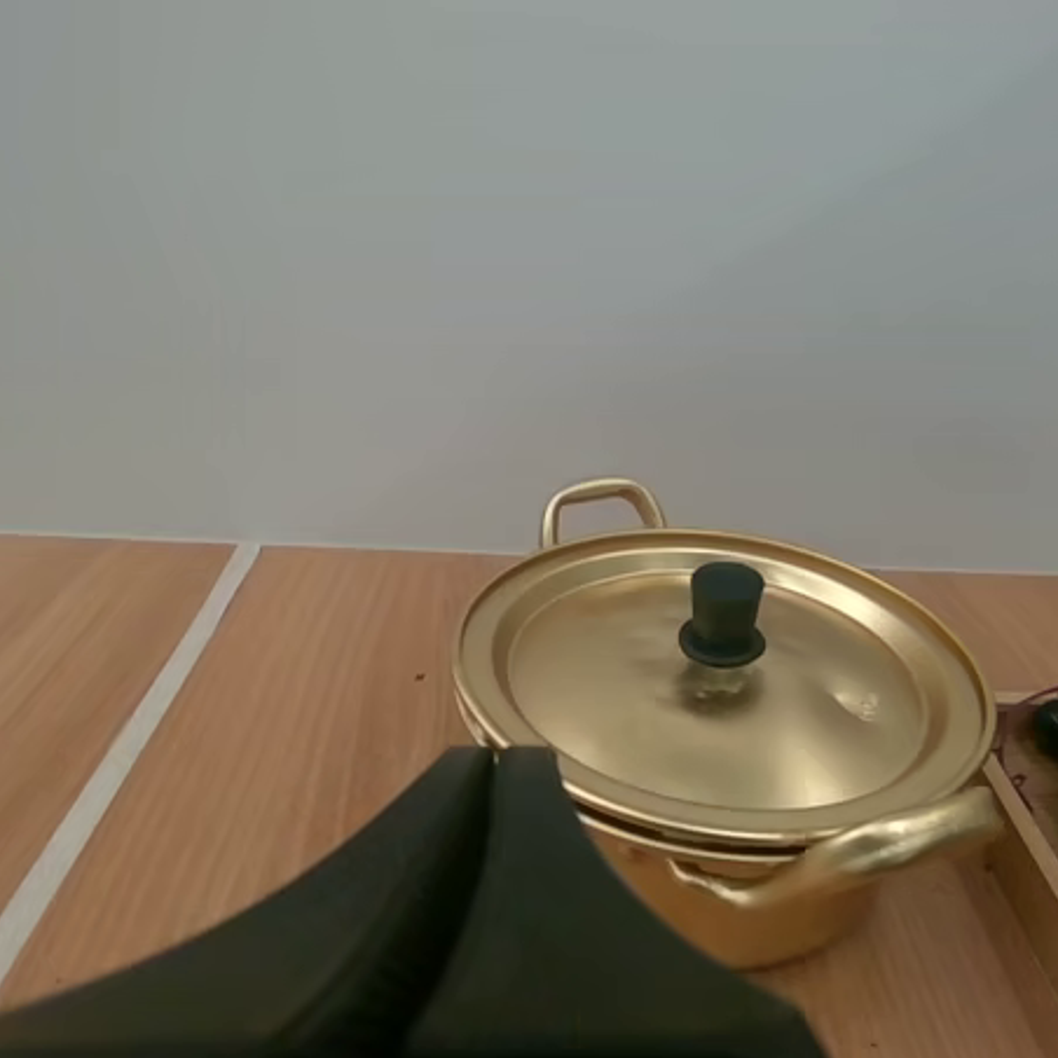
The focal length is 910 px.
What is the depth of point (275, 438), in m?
0.473
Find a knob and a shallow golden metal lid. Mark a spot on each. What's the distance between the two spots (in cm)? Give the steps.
Knob: at (717, 637), depth ≈ 28.6 cm
Shallow golden metal lid: at (864, 715), depth ≈ 27.7 cm
Difference across the image ≈ 5.0 cm
Depth difference = 28.6 - 27.7 = 0.9 cm
Distance = √(difference across the image² + depth difference²) = √(5.0² + 0.9²) = 5.1 cm
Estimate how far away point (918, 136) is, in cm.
40.8
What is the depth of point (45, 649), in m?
0.403
